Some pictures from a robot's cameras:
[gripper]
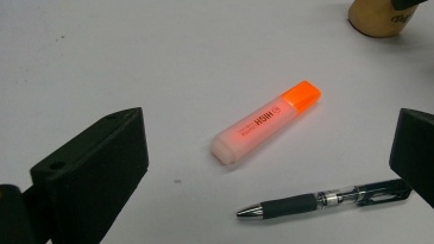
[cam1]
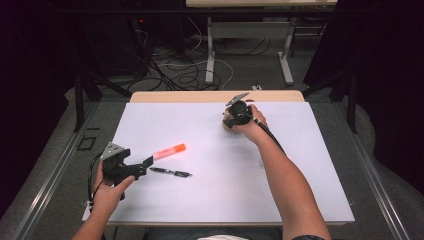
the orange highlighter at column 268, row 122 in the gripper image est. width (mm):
23
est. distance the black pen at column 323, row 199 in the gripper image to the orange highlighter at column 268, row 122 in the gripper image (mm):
71
